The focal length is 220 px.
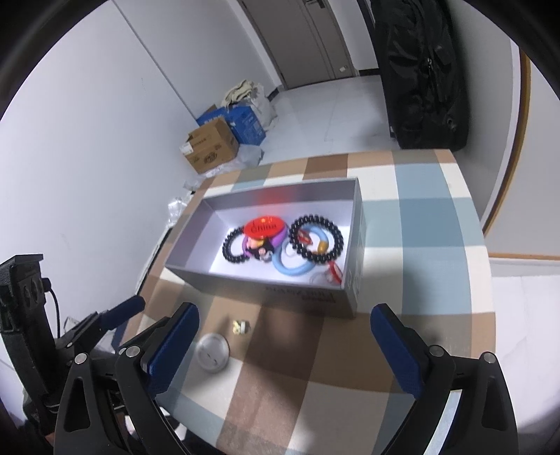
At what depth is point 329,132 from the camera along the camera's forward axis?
3.754 ft

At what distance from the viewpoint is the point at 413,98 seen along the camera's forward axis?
0.283 m

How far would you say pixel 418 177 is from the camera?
21.1cm

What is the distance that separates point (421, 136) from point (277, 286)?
42.0 centimetres

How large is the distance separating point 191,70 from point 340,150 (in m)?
1.167

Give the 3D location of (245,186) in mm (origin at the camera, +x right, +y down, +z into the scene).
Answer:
(-64, -90, 334)

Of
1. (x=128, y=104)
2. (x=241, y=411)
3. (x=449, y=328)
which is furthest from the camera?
(x=128, y=104)

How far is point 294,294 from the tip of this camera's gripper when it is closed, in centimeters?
1.2

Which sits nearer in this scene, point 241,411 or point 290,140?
point 241,411

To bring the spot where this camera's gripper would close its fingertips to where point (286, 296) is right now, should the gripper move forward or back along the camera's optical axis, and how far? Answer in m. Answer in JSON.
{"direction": "forward", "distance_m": 0.019}

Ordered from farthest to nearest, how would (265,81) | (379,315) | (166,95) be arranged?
(265,81) > (166,95) > (379,315)

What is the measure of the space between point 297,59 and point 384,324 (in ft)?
8.459

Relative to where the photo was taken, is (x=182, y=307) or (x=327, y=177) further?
(x=327, y=177)

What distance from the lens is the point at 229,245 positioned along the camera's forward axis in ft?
0.857

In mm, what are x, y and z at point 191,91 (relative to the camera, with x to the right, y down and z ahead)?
(-623, -1009, 1069)

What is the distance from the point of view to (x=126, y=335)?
24.7 centimetres

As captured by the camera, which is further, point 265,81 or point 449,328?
point 265,81

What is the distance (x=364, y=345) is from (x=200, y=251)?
20.0 centimetres

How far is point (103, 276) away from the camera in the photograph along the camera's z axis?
2.387 feet

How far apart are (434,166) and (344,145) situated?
0.916m

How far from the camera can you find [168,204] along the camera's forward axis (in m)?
1.055

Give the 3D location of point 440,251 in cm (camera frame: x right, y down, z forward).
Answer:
(13.8, 0.7, 15.7)

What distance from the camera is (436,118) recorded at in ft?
0.882

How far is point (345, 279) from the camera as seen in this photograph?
116 millimetres

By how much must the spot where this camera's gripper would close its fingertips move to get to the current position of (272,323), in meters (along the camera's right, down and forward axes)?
(-0.013, 0.035, 0.056)

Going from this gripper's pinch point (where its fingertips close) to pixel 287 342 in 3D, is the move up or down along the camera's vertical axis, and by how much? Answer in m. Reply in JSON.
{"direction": "down", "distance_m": 0.047}

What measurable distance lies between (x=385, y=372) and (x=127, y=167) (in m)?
1.187
